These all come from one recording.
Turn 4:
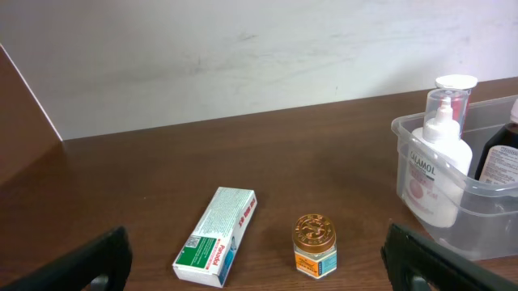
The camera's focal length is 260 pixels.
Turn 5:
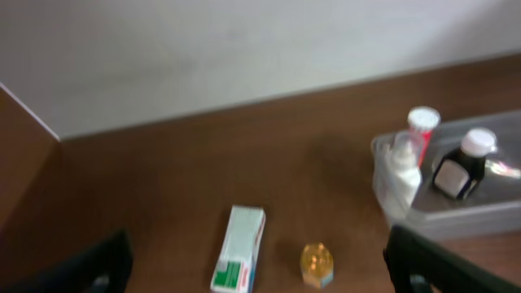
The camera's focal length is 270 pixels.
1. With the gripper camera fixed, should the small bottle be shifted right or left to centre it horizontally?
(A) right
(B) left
B
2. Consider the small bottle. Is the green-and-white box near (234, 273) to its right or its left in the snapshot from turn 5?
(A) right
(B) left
B
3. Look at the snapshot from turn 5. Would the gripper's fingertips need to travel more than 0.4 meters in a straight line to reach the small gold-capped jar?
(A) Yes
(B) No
B
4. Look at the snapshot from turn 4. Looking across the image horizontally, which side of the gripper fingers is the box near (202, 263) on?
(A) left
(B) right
A
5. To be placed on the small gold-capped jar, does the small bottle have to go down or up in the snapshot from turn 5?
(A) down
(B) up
A
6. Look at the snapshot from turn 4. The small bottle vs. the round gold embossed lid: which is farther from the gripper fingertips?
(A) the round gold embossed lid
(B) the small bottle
B
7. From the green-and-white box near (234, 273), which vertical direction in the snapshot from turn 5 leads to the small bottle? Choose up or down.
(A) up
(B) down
A
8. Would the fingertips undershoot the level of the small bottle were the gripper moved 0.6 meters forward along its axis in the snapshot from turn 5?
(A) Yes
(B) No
B
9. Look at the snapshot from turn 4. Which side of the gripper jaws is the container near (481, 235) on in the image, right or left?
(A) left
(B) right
B
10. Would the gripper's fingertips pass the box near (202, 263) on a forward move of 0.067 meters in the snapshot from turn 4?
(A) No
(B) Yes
A
